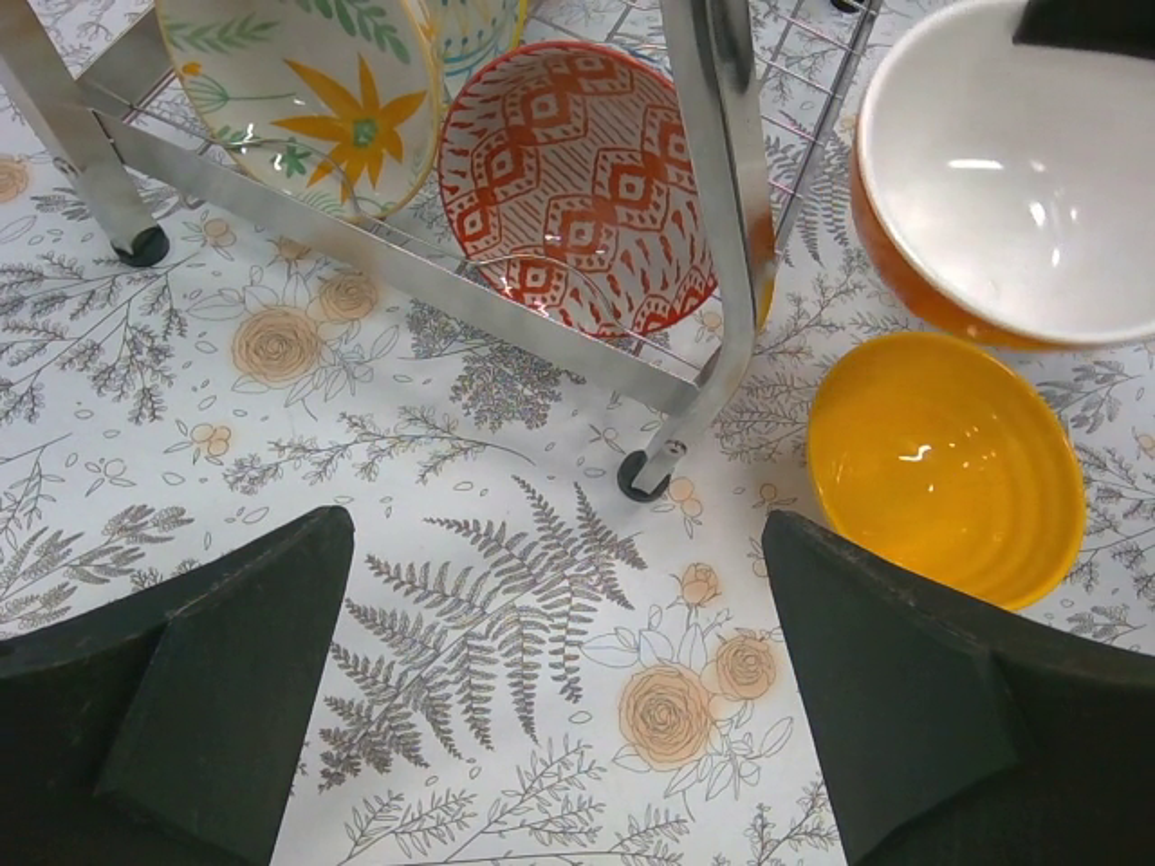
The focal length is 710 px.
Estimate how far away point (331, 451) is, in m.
0.311
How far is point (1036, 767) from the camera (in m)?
0.065
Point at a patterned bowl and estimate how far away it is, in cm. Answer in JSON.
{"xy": [563, 163], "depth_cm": 28.5}
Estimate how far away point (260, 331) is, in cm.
32.7
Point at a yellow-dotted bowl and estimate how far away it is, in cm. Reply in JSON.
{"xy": [944, 468], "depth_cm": 33.7}
